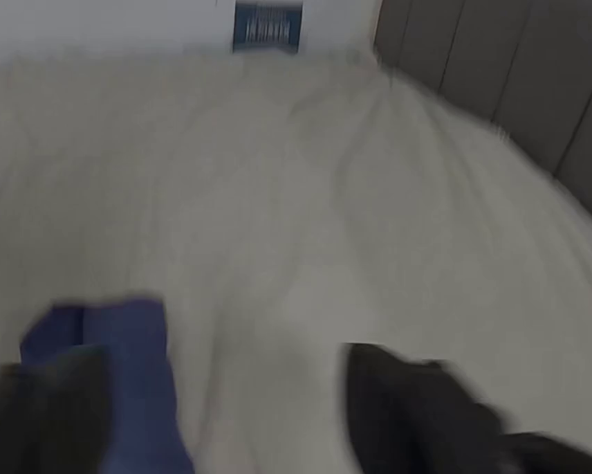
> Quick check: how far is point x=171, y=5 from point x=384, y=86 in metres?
0.549 m
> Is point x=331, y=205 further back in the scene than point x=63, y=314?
Yes
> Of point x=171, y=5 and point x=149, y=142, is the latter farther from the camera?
No
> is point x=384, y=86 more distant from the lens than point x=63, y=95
Yes
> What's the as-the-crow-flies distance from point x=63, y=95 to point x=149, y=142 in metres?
0.241 m
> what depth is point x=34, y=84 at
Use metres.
0.555 m
